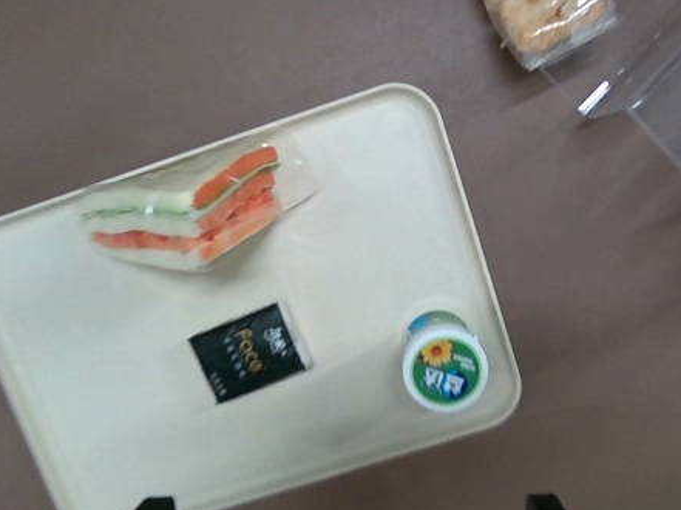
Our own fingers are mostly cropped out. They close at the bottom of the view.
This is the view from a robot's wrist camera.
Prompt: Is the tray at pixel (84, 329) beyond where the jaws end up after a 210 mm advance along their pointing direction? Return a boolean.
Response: True

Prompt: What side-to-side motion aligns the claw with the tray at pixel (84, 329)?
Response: 0.232 m to the left

